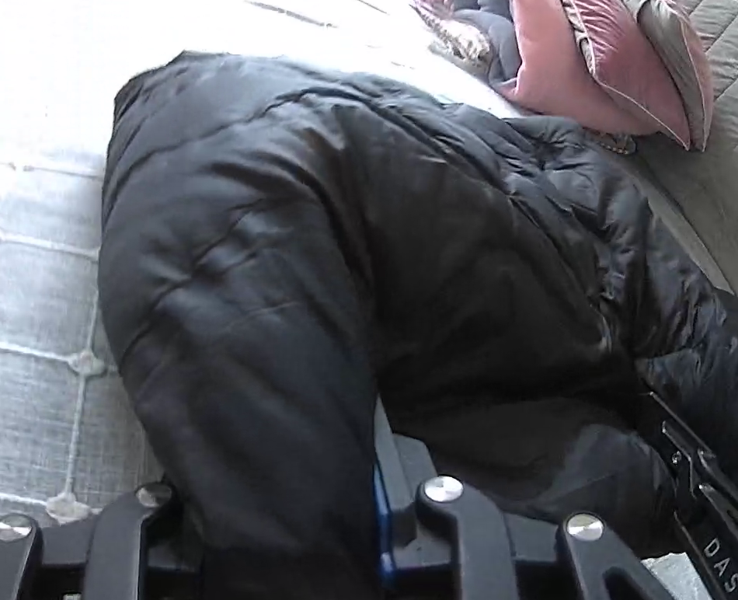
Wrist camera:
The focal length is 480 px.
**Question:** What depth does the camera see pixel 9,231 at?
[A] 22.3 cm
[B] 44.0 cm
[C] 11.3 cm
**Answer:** [A]

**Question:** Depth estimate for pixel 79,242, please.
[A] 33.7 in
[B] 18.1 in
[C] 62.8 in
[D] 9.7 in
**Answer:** [D]

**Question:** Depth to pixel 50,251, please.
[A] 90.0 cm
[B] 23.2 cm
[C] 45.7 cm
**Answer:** [B]

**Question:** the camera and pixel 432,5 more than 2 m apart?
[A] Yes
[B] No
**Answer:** [B]

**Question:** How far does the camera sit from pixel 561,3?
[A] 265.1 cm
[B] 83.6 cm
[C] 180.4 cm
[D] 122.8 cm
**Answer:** [B]

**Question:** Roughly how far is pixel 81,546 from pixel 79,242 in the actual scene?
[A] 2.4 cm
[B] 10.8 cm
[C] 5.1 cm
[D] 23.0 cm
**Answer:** [D]

